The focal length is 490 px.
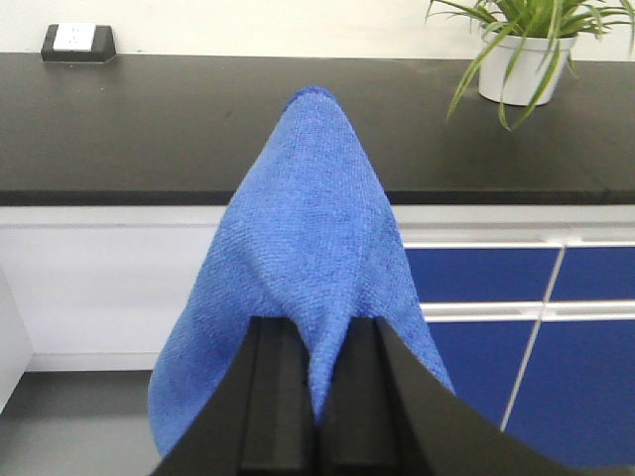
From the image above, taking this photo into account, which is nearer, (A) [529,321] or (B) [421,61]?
(A) [529,321]

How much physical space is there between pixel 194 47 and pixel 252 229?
50.17 inches

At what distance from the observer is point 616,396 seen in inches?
37.37

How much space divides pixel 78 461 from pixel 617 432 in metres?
1.184

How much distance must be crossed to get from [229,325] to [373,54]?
1.285 m

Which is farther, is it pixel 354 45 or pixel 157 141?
pixel 354 45

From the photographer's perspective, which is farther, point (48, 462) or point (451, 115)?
point (48, 462)

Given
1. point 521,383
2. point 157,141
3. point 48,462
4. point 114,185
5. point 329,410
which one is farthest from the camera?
point 48,462

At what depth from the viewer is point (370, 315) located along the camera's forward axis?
0.378 feet

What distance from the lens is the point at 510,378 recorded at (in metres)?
0.908

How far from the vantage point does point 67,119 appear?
2.807ft

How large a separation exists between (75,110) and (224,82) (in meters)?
0.312

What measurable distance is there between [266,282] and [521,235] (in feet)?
2.354

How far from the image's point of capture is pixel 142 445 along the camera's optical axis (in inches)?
47.10

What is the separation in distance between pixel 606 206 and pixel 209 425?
0.775 metres

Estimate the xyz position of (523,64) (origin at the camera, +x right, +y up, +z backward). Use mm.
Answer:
(385, 294, -923)

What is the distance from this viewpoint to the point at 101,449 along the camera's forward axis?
3.889ft

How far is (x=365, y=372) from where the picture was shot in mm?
93

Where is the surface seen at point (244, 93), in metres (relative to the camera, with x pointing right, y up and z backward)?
(-0.149, 0.265, -1.016)

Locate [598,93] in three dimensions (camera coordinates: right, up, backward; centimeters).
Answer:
(61.6, 28.2, -108.5)

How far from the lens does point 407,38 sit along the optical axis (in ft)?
4.251

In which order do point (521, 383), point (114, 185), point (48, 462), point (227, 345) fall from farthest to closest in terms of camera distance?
point (48, 462), point (521, 383), point (114, 185), point (227, 345)

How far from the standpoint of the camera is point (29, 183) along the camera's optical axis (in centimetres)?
65.7
